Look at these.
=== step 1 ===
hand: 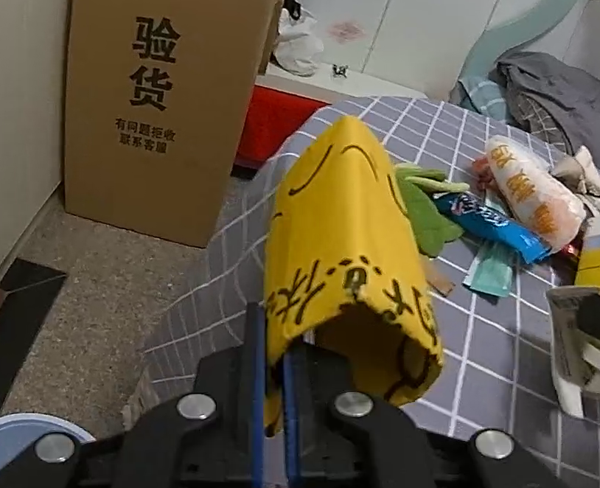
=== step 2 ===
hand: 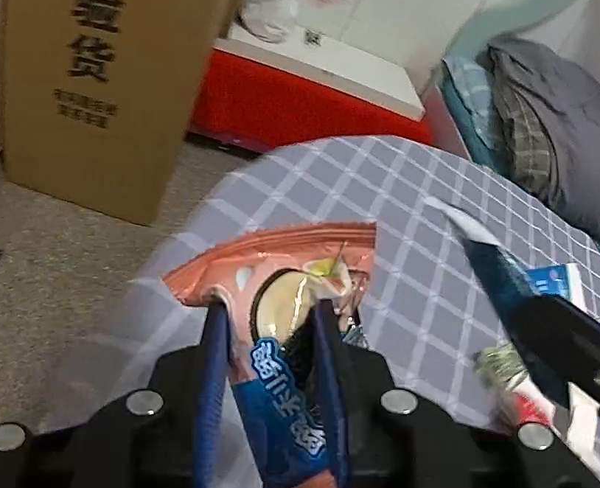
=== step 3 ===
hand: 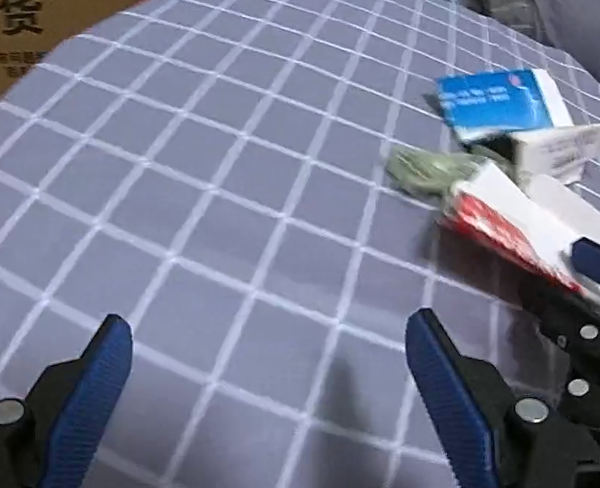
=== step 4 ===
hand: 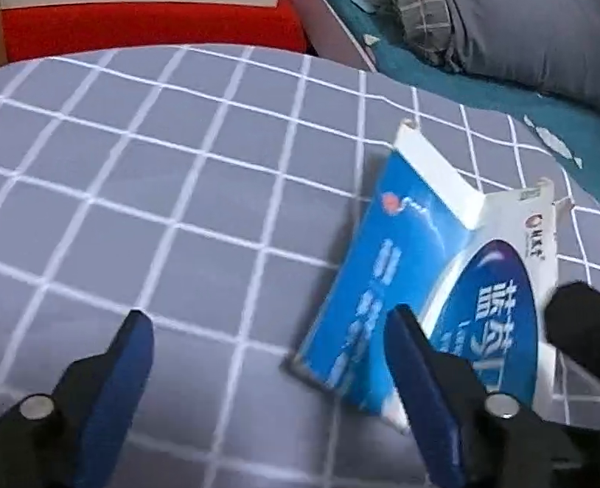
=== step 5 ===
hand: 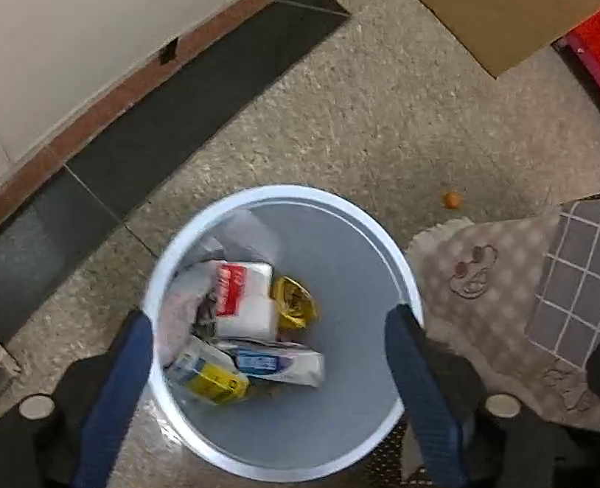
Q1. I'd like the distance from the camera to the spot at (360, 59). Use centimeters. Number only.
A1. 78.6

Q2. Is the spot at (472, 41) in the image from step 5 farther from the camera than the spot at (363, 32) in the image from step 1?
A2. No.

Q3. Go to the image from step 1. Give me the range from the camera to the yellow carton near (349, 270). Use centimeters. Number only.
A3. 10.0

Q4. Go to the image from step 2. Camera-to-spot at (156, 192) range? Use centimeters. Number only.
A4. 106.2

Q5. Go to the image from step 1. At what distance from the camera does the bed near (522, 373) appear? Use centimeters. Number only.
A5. 22.3

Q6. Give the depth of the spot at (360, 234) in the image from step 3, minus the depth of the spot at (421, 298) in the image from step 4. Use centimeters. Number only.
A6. 4.0

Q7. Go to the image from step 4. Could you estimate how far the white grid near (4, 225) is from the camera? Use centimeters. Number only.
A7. 13.6

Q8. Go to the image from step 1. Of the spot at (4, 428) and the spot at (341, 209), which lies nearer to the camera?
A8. spot at (341, 209)

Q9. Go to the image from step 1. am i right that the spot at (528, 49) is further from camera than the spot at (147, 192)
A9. Yes.

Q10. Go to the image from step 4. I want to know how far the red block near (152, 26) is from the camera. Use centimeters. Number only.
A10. 93.1

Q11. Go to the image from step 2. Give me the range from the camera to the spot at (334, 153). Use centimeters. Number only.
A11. 38.4

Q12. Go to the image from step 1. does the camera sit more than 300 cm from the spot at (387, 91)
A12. No.

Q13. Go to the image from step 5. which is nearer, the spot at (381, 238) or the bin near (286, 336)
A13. spot at (381, 238)

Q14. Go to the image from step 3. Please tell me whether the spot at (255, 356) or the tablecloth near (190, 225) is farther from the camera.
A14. tablecloth near (190, 225)

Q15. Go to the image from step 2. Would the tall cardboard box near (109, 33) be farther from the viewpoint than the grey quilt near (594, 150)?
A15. No.

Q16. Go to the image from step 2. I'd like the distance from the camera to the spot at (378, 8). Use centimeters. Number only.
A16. 137.7

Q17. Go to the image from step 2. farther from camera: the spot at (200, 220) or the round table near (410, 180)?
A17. round table near (410, 180)

